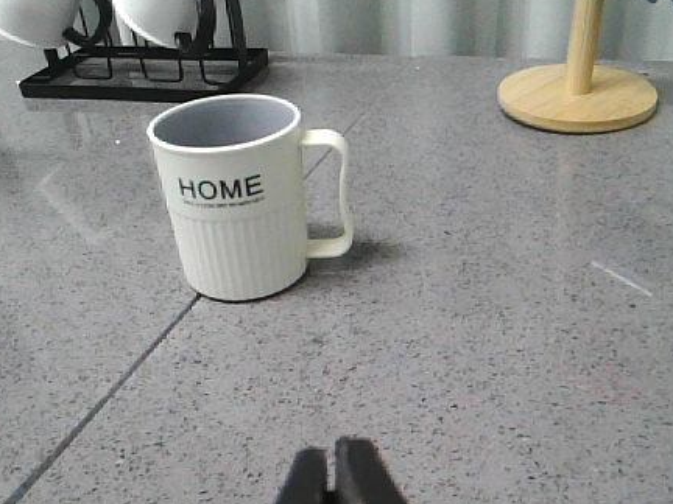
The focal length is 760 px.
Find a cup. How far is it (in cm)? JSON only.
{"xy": [229, 164], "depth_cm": 37.6}
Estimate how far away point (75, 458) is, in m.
0.339
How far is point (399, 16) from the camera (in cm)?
79.1
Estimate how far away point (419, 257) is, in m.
0.459
